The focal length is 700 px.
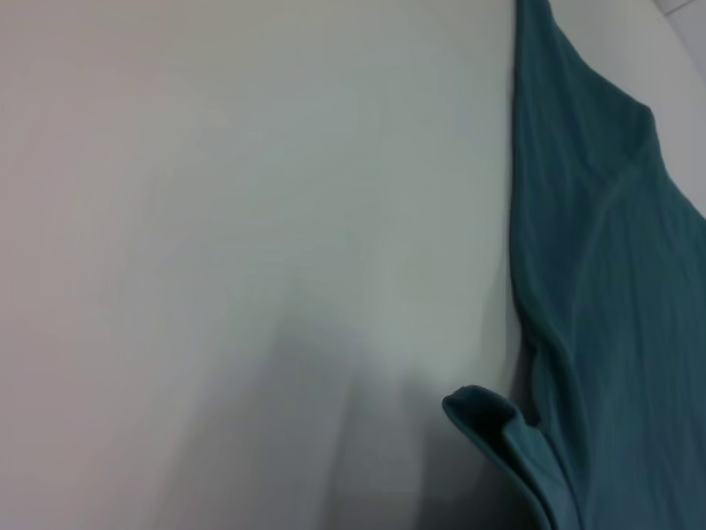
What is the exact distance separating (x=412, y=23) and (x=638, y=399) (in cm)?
26.2

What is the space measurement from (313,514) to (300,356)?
0.050 meters

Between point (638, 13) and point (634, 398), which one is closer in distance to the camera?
point (634, 398)

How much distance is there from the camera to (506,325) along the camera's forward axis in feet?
1.136

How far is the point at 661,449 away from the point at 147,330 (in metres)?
0.356

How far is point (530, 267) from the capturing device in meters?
0.369

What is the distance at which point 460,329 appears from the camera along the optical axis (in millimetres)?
313

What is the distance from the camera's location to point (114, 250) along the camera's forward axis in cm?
19.3

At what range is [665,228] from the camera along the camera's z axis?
0.602 metres

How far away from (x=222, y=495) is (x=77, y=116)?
0.113 meters

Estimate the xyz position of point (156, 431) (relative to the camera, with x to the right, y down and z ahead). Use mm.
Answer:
(-51, 44, 183)

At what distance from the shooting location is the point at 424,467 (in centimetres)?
26.1

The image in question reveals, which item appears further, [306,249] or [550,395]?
[550,395]

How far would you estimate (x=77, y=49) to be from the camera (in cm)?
20.7

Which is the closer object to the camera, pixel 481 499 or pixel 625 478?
pixel 481 499

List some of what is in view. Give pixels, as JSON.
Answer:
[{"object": "curled shirt hem", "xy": [507, 434]}]

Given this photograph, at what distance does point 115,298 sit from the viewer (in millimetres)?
188

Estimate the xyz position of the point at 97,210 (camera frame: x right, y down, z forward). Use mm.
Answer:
(-70, -15, 193)
